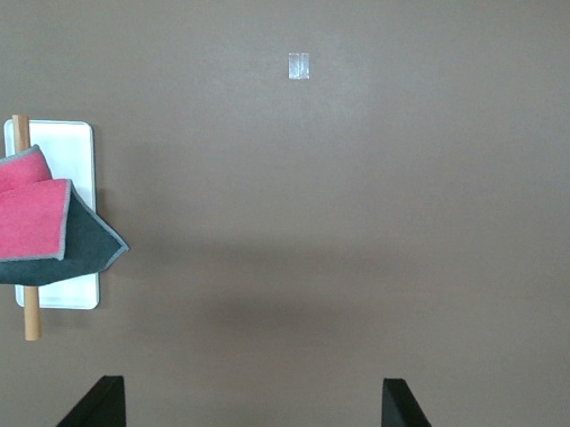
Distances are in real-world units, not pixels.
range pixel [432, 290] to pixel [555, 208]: 7.4in
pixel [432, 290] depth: 22.4in
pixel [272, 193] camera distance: 21.7in
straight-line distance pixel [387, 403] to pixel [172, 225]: 17.8in
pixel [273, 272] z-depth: 22.2in
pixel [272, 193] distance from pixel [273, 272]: 4.0in
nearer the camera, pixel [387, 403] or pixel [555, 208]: Pixel [387, 403]
